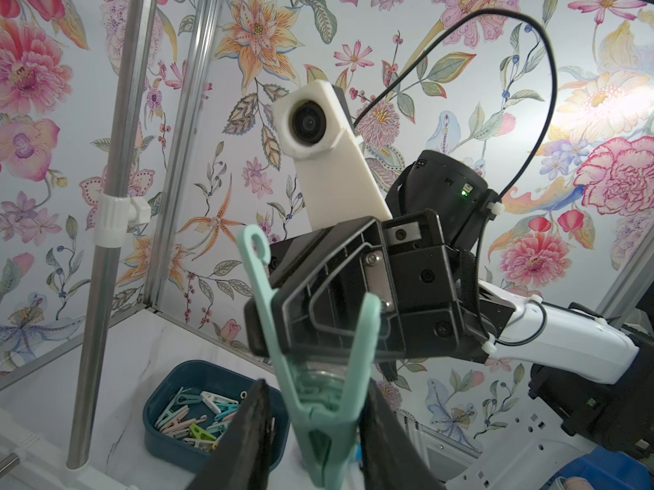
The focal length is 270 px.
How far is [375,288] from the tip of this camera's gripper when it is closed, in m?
0.050

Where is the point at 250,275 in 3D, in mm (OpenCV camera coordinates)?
(-21, 7, 73)

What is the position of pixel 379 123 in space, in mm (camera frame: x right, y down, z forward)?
(114, -253, 610)

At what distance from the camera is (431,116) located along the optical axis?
590 millimetres

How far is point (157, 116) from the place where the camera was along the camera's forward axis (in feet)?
1.978

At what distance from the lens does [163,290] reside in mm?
800

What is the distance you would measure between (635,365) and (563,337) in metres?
0.093

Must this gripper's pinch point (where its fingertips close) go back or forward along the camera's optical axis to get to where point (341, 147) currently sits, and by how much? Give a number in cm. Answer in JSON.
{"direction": "forward", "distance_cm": 4.4}

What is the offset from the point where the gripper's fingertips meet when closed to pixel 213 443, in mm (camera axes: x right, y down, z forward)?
(-192, 270, 374)

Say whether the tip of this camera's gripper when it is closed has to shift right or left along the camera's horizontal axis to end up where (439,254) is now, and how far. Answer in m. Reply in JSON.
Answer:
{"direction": "right", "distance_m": 0.058}

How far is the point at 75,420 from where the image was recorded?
0.329 m

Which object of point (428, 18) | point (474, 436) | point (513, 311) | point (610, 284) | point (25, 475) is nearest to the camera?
point (513, 311)

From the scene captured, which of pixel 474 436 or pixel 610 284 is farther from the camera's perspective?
pixel 474 436

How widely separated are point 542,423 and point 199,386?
576 mm

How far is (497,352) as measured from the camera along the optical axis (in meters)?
0.256

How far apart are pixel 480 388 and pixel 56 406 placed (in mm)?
870

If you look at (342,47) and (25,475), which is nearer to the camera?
(25,475)

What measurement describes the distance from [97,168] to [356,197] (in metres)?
0.612

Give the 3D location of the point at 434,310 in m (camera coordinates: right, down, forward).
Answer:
(0.050, 0.028, 0.132)

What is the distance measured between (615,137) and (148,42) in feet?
2.549

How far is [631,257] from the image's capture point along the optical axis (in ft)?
1.927

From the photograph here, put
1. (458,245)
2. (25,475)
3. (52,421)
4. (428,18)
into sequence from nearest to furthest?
1. (458,245)
2. (25,475)
3. (52,421)
4. (428,18)

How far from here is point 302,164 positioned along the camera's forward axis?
0.148 m

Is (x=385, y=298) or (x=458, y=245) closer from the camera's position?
(x=385, y=298)

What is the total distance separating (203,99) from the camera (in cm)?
66.4

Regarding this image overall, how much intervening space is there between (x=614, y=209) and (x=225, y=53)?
0.893 metres

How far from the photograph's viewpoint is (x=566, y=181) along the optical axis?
1.890ft
